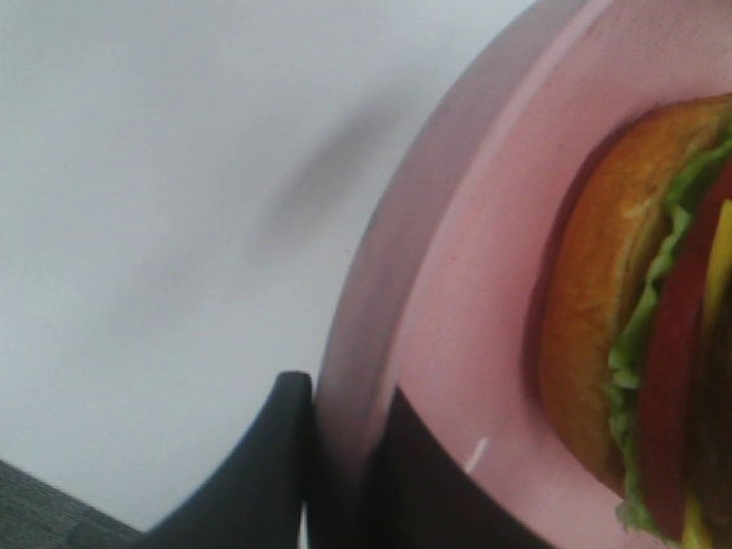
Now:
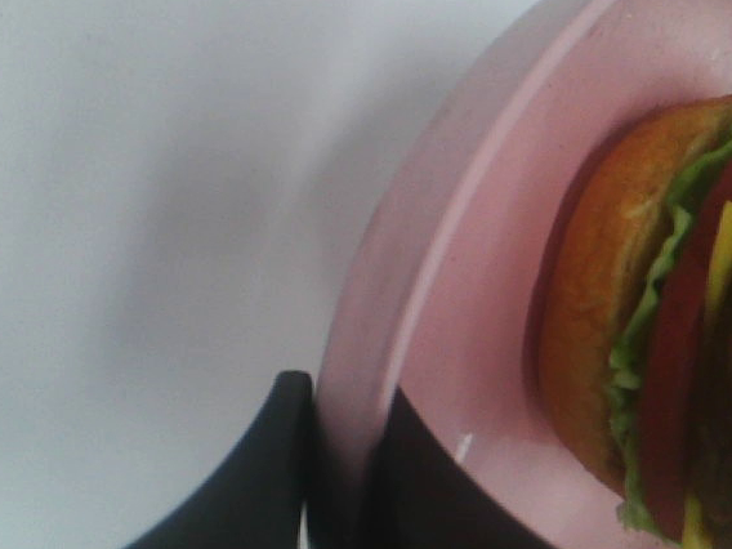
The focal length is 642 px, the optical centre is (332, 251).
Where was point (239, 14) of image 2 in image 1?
[323, 29]
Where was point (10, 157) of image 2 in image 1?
[130, 47]
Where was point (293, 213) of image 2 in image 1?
[303, 186]
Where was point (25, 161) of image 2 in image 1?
[138, 54]
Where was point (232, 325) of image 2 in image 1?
[226, 246]
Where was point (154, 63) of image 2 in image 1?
[252, 33]
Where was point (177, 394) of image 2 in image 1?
[164, 278]
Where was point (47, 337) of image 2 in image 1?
[94, 184]
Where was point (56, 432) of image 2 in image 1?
[67, 258]
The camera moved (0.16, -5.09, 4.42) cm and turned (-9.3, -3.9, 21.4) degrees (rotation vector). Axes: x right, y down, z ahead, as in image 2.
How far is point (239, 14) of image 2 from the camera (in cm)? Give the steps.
Same point in image 1: (323, 29)
Lens distortion: small
With the camera's turn undone = (323, 29) rotated by (9.3, 3.9, -21.4) degrees = (261, -80)
Parallax in y = -80 - 14 = -94 px
Pixels from centre = -80 - 251 = -331 px
Depth = (focal length * move down - pixels from centre * move ahead) / parallax = (642 * (-5.09) - (-331) * 4.42) / (-94) = (-3267.78 - (-1463.02)) / (-94) = -1804.76 / (-94) = 19.2 cm
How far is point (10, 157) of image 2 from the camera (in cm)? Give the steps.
Same point in image 1: (130, 47)
Lens distortion: small
With the camera's turn undone = (130, 47) rotated by (9.3, 3.9, -21.4) degrees = (85, 19)
Parallax in y = 19 - 157 = -138 px
Pixels from centre = 19 - 251 = -232 px
Depth = (focal length * move down - pixels from centre * move ahead) / parallax = (642 * (-5.09) - (-232) * 4.42) / (-138) = (-3267.78 - (-1025.44)) / (-138) = -2242.34 / (-138) = 16.2 cm
